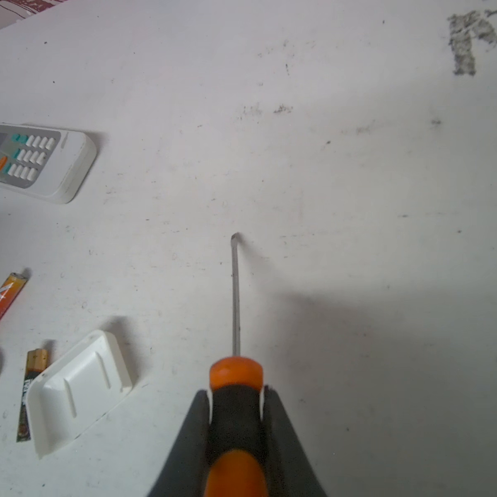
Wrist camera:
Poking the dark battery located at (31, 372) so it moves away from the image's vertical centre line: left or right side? right
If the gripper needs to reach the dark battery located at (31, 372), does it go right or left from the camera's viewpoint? left
